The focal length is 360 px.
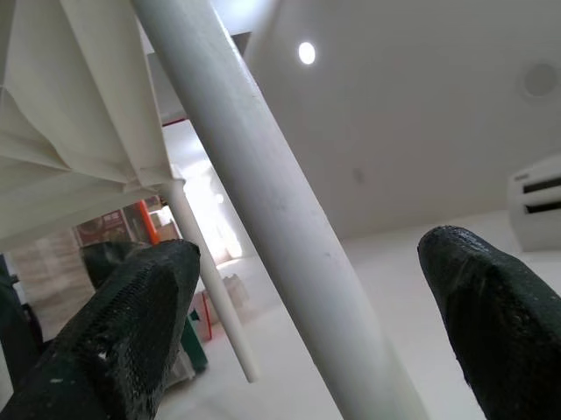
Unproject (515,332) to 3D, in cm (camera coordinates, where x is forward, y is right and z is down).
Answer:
(6.3, 4.2, 2.3)

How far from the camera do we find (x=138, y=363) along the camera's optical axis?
6.6cm

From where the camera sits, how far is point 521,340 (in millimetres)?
62

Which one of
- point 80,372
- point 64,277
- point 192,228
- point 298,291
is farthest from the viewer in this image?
point 64,277

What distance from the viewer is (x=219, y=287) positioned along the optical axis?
22.07 inches

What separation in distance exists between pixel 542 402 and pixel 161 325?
7.3 centimetres

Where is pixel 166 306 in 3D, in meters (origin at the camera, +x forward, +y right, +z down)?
(0.078, -0.025, 0.022)

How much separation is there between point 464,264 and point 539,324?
0.80 inches

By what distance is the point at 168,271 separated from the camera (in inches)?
3.13

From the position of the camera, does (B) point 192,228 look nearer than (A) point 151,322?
No

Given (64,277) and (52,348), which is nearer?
(52,348)

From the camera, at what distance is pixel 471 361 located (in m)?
0.078

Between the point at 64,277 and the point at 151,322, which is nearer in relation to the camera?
the point at 151,322

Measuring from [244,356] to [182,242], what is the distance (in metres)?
0.469

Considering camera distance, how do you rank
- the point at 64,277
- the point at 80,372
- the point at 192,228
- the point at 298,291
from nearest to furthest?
1. the point at 80,372
2. the point at 298,291
3. the point at 192,228
4. the point at 64,277

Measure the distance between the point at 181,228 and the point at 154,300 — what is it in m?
0.531

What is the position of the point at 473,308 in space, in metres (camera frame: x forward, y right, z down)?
(0.074, 0.041, 0.021)

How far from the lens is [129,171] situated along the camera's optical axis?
507 mm

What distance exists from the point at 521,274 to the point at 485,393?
2.6 cm

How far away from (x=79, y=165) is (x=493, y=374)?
1.410 feet

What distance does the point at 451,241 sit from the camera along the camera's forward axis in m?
0.089

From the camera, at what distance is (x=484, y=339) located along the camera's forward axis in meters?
0.072

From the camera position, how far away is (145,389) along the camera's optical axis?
69 millimetres
